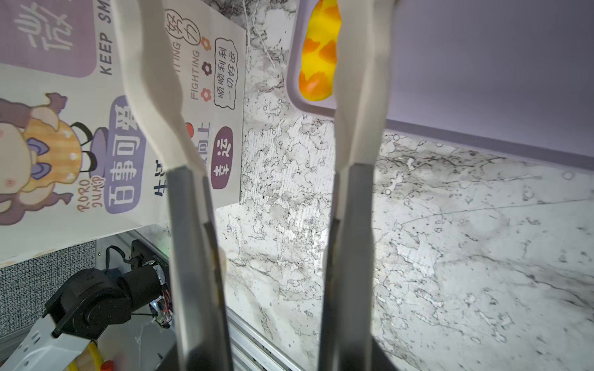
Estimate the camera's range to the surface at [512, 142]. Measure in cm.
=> The camera is 18.3 cm from the surface at [512, 142].
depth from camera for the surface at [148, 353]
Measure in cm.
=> Close to 50.5 cm.
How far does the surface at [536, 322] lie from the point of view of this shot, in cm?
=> I'd estimate 19.5 cm.
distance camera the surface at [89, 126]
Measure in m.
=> That's 0.153 m.
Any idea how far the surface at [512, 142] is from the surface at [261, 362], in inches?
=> roughly 14.4 in
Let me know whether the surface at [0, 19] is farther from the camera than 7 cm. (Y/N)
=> Y
